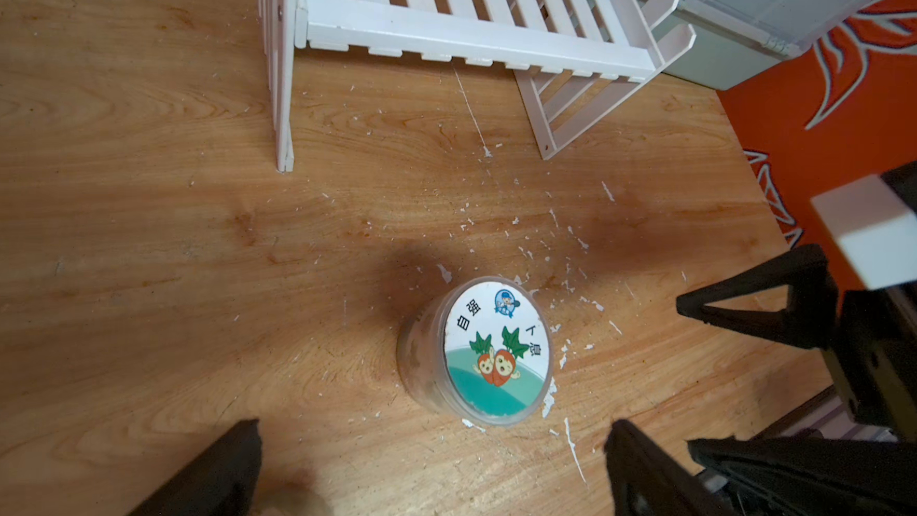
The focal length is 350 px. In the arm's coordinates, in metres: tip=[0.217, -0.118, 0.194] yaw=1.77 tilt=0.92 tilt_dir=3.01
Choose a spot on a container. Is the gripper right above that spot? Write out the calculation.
Container: at (473, 348)
Spot straight below the gripper: (331, 407)
Gap right in the image: about 0.067 m
Gap up in the image: about 0.032 m
Image right, in the arm's axes = (cos(yaw), sin(yaw)) = (cos(1.77), sin(1.77)) = (-0.198, 0.980)
Image up, in the arm's axes = (-sin(yaw), cos(yaw)) = (-0.980, -0.198)
Move = gap right * image right + gap up * image up = 0.067 * (-0.198, 0.980) + 0.032 * (-0.980, -0.198) = (-0.045, 0.059) m
New position = tip + move = (0.217, -0.118) + (-0.045, 0.059) = (0.172, -0.059) m
Length of the move = sqrt((-0.045)^2 + 0.059^2) = 0.074 m
Lined up (within 0.02 m)? 0.074 >= 0.02, so no
